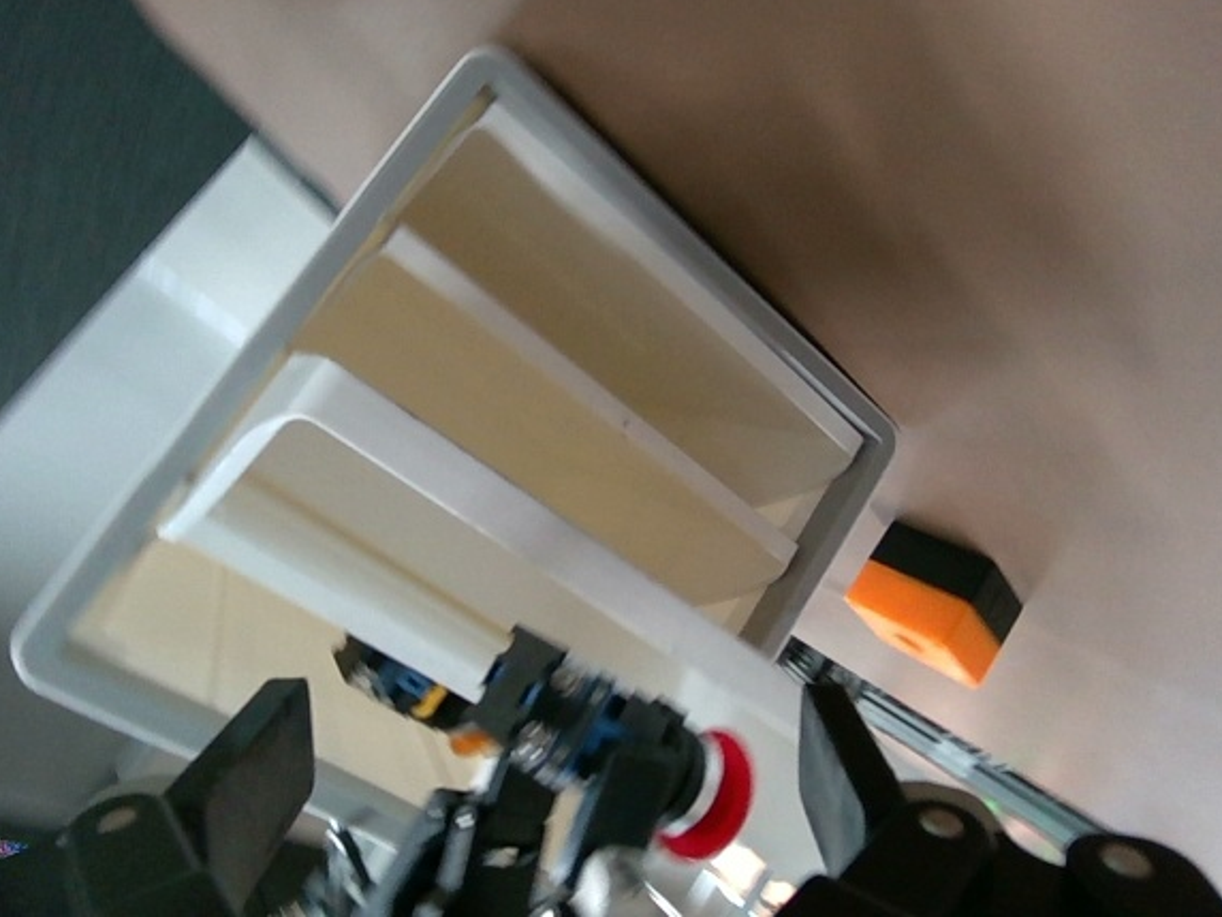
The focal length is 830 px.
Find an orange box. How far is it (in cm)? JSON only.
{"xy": [932, 610], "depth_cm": 52.0}
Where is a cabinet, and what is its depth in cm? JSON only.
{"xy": [345, 428], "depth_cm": 22.0}
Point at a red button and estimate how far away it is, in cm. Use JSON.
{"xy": [731, 798], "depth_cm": 27.0}
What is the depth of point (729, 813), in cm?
26.8
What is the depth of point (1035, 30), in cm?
19.0
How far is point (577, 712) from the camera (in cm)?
26.4
